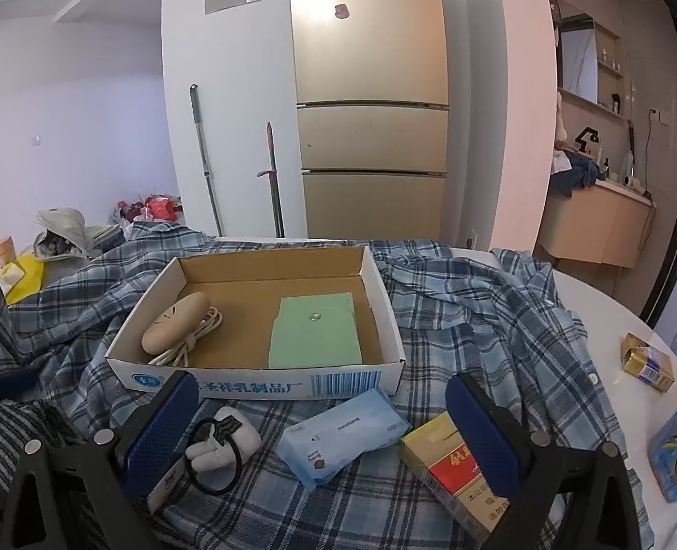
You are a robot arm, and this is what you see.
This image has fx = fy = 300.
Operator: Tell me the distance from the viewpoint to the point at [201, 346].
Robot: Looks like 25.8 cm.
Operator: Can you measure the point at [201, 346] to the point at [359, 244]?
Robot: They're about 26.9 cm apart.
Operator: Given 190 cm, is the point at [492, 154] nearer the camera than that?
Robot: Yes
